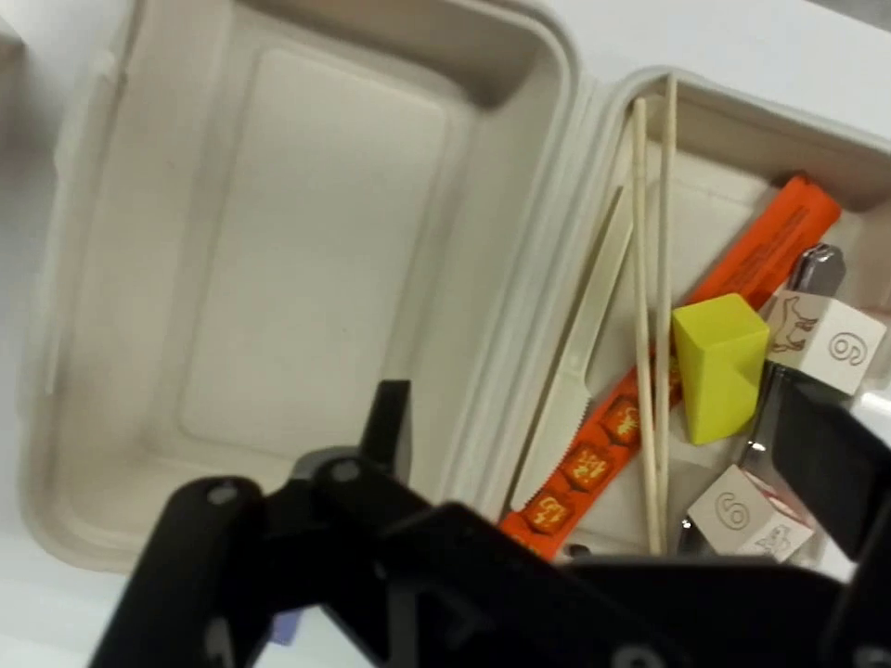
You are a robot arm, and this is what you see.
Could you tell me how long the yellow block near column 721, row 330 is in the real world? Use a full sentence.

A ruler laid along the yellow block near column 721, row 330 would read about 5.9 cm.

Edge to edge, how wide is the yellow block near column 721, row 330? Use a full sentence.

The estimated width of the yellow block near column 721, row 330 is 3.2 cm.

